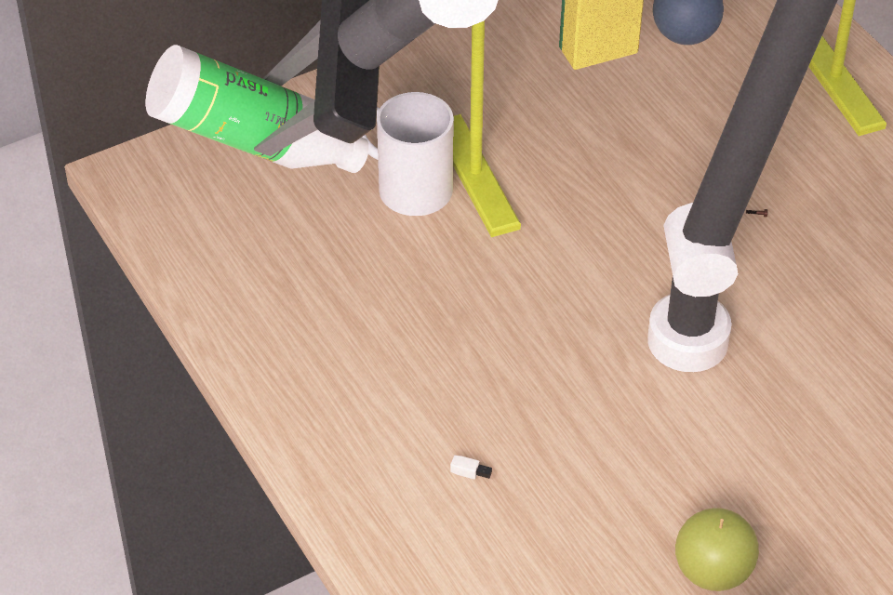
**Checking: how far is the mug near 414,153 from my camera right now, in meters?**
1.98 meters.

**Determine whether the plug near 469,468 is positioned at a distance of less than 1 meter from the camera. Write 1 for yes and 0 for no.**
0

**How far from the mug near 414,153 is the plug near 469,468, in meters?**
0.32 meters.

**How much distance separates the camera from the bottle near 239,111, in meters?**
1.65 meters.

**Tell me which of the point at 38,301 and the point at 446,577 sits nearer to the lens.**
The point at 446,577.

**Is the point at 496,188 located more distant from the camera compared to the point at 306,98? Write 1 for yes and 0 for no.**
1

